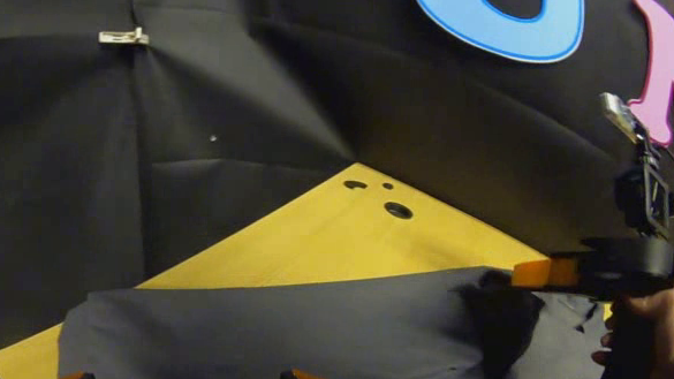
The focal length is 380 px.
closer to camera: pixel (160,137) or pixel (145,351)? pixel (145,351)
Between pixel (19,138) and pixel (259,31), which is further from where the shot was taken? pixel (259,31)
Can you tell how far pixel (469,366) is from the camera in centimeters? 35.4 cm
